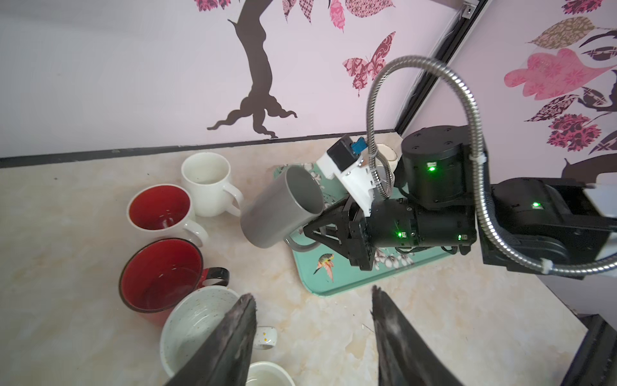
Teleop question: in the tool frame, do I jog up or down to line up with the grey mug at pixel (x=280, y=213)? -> Down.
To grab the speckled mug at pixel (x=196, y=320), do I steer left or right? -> Left.
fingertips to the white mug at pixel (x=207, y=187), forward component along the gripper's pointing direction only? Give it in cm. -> 26.2 cm.
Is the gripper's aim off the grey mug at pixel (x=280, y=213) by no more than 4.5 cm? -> No.
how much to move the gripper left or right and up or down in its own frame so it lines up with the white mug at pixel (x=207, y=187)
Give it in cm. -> 17.6 cm to the left and 8.0 cm down.
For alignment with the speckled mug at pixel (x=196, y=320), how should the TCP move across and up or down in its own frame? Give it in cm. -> 15.9 cm to the left and 20.3 cm down.
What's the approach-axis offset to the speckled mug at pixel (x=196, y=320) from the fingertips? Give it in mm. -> 125 mm.
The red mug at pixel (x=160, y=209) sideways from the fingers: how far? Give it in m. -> 0.254 m to the left.
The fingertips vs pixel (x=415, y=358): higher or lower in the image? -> Higher.
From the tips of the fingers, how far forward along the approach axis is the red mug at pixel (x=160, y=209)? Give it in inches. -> 9.6 in.
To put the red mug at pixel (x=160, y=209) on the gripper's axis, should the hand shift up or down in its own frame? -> Down.
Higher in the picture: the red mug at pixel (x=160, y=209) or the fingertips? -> The red mug at pixel (x=160, y=209).
